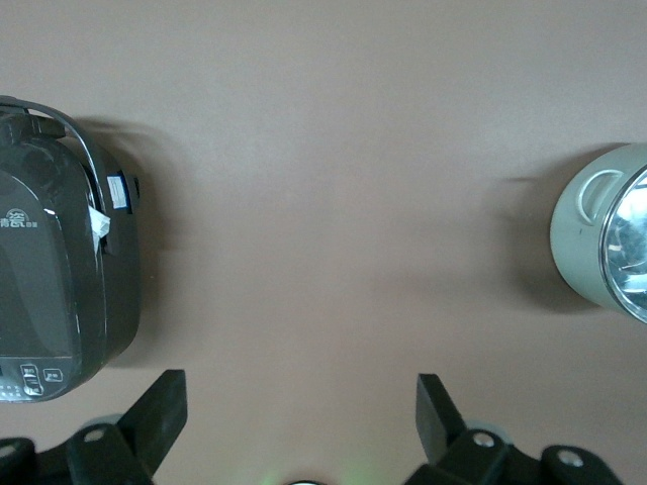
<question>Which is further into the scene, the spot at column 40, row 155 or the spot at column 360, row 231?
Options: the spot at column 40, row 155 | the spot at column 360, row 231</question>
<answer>the spot at column 360, row 231</answer>
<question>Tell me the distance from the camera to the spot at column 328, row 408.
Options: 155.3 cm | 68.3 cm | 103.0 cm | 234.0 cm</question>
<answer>68.3 cm</answer>
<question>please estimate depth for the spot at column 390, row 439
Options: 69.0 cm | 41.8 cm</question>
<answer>69.0 cm</answer>
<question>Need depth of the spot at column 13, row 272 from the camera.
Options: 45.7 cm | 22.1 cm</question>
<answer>45.7 cm</answer>
